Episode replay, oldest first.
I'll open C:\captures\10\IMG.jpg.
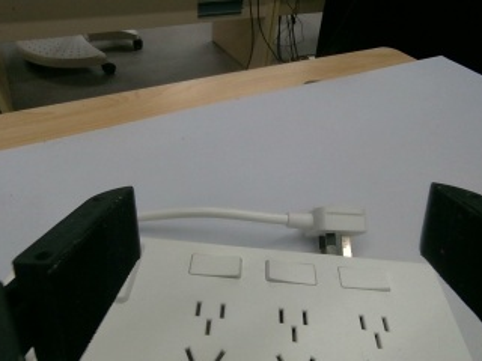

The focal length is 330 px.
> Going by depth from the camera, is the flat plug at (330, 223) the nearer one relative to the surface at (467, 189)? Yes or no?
yes
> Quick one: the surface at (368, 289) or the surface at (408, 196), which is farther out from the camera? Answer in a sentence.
Comparing how far the surface at (408, 196) and the surface at (368, 289) are from the camera, the farther is the surface at (408, 196).
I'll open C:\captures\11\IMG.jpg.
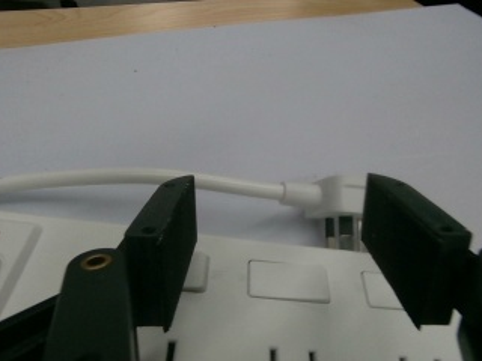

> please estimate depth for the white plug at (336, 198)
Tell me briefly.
The depth of the white plug at (336, 198) is 137 millimeters.
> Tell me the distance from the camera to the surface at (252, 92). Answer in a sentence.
The camera is separated from the surface at (252, 92) by 231 millimeters.
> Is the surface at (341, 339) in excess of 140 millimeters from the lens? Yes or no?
no
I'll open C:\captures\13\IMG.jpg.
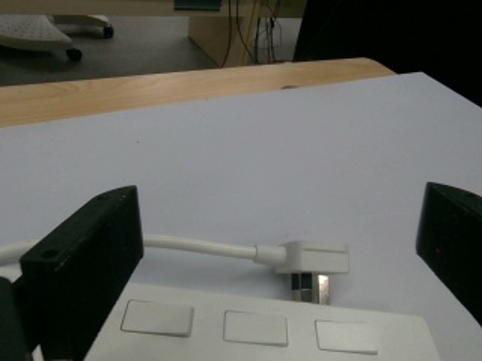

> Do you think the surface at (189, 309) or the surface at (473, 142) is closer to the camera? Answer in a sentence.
Between the surface at (189, 309) and the surface at (473, 142), the one more in the foreground is the surface at (189, 309).
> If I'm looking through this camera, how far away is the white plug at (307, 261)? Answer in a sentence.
Judging by eye, the white plug at (307, 261) is 172 millimeters from the camera.
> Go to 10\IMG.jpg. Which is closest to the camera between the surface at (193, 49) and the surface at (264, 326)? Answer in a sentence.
Between the surface at (193, 49) and the surface at (264, 326), the one closer to the camera is the surface at (264, 326).
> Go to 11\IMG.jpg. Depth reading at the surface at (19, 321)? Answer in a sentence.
Measured from the camera, the surface at (19, 321) is 62 millimeters away.
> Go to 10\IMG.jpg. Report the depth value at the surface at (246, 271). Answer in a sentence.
Along the camera's viewing axis, the surface at (246, 271) is 189 millimeters out.
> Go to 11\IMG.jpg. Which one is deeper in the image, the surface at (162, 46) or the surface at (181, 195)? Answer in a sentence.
From the camera's viewpoint, the farther of the surface at (181, 195) and the surface at (162, 46) is the surface at (162, 46).
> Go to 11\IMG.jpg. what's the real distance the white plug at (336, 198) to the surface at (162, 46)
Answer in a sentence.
The distance from the white plug at (336, 198) to the surface at (162, 46) is 185 millimeters.
